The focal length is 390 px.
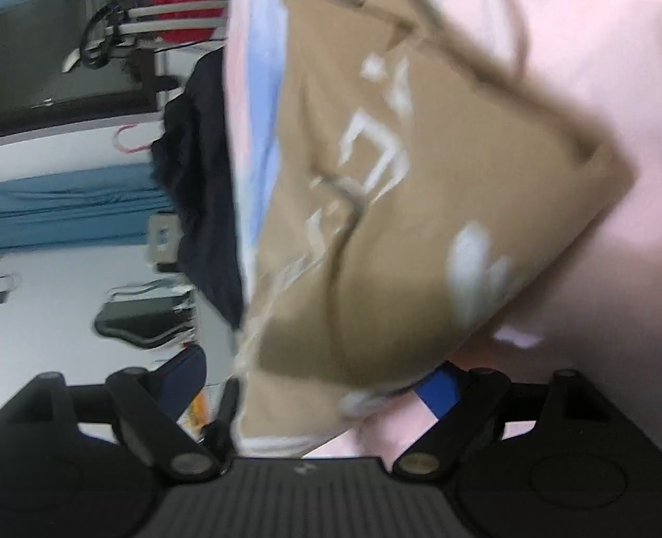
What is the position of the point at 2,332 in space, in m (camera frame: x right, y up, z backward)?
(-1.779, -0.361, -1.538)

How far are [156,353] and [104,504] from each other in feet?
6.06

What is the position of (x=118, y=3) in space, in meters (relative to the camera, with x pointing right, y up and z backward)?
(-0.724, 0.924, -0.967)

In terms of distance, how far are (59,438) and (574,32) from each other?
140 millimetres

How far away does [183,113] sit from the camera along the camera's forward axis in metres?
0.60

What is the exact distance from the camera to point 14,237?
5.755 feet

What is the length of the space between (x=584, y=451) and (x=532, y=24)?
10.1 cm

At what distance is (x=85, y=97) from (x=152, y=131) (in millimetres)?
440

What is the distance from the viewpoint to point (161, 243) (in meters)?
1.45

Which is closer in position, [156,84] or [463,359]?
[463,359]

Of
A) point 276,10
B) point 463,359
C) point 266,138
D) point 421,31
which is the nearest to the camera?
point 421,31

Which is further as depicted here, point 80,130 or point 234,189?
point 80,130

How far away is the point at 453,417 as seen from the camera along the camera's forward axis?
0.240 ft

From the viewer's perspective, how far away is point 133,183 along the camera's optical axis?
182.4 cm

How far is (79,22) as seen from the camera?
49.40 inches

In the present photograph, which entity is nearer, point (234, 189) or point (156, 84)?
point (234, 189)

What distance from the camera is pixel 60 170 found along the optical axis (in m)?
1.69

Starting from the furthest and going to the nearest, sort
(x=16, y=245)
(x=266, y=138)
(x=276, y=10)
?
(x=16, y=245) > (x=266, y=138) > (x=276, y=10)

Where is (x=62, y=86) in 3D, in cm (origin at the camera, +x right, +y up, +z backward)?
(-135.5, 93.2, -146.6)

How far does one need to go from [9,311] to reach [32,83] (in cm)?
126.0

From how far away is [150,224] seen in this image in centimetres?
150.4

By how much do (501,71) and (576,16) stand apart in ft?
0.11

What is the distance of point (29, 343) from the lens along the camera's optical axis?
1.55 m
